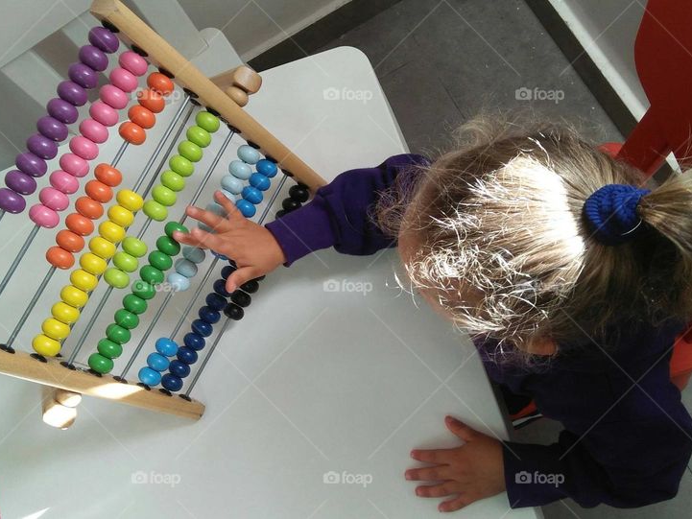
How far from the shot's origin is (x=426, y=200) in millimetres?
682

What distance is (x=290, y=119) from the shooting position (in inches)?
36.7

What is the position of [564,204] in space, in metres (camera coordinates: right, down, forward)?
(0.20, -0.05, 0.58)

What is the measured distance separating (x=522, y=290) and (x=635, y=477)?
330 millimetres

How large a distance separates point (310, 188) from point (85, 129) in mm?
306

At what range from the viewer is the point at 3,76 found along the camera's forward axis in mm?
1366

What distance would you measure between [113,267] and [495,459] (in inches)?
21.0

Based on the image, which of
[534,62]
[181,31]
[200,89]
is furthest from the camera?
[534,62]

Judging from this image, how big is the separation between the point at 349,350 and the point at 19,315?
479 mm

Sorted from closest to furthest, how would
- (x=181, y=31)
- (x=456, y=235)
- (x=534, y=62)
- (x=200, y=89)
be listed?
1. (x=456, y=235)
2. (x=200, y=89)
3. (x=181, y=31)
4. (x=534, y=62)

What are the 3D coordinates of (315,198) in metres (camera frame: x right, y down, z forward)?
(-0.04, -0.09, 0.89)

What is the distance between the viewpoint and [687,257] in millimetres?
550

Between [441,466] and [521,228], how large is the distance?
338 millimetres

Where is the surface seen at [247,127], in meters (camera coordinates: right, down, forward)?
(-0.13, -0.17, 0.81)

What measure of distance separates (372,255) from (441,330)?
14 cm

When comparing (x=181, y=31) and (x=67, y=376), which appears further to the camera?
(x=181, y=31)

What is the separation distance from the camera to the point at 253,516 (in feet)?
2.65

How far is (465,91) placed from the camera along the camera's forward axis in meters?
1.63

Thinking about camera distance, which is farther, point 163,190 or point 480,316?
point 163,190

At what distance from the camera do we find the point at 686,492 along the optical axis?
4.46 ft

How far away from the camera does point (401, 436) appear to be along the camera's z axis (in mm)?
809

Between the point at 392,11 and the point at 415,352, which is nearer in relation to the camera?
the point at 415,352

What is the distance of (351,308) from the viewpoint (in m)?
0.87
